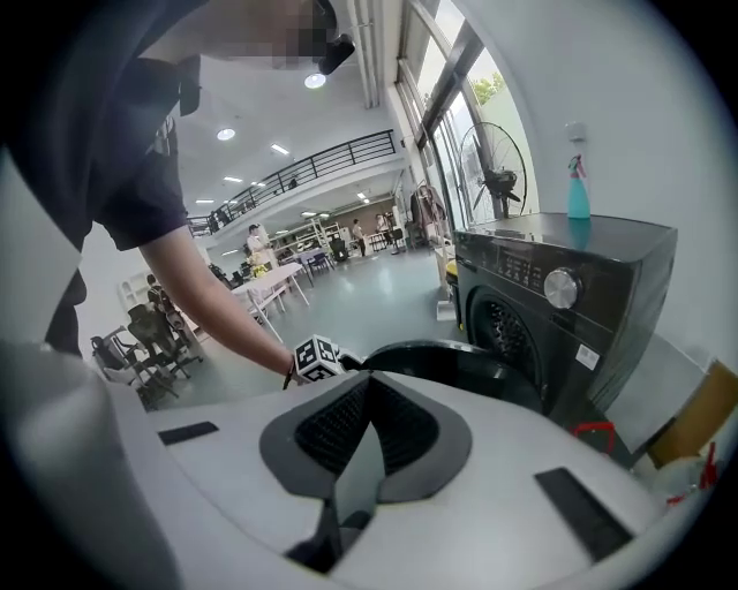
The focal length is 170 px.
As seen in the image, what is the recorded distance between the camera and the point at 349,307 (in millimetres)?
2396

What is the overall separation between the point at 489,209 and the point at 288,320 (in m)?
3.242

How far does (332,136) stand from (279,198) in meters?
2.544

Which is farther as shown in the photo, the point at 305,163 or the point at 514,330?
the point at 305,163

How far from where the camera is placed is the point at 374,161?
4.506 metres

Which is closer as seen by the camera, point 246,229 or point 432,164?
point 432,164

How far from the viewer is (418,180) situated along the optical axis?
3905mm

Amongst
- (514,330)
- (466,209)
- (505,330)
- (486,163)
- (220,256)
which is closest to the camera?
(514,330)

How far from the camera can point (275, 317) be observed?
2.823m

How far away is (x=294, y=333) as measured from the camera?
209.9 cm

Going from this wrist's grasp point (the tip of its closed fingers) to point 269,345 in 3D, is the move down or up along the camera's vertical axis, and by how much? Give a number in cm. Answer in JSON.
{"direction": "down", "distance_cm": 5.9}

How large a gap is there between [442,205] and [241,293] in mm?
3771

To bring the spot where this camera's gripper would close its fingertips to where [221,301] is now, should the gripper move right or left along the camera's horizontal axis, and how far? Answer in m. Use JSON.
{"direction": "left", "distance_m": 0.253}

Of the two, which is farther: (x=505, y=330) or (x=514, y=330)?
(x=505, y=330)

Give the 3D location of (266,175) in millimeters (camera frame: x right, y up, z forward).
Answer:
(-3514, 3684, 4611)

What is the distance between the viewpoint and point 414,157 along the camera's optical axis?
3672mm

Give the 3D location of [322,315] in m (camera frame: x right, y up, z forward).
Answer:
(-0.738, -0.389, 2.411)

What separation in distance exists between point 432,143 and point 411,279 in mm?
2736

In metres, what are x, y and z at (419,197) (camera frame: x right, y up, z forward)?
(0.931, 1.870, 3.319)

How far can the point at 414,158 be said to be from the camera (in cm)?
368.8

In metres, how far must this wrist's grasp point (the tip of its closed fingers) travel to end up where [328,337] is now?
1.884

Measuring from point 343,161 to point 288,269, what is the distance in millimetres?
4107

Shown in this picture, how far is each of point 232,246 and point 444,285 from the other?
6.738 m

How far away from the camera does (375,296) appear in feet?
8.199

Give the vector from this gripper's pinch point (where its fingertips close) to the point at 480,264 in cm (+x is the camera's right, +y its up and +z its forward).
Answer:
(33.0, 12.4, 37.5)

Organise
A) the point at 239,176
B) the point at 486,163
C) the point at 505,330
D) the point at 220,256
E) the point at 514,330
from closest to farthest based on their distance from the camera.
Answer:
the point at 514,330
the point at 505,330
the point at 486,163
the point at 239,176
the point at 220,256

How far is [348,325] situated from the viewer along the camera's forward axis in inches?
77.33
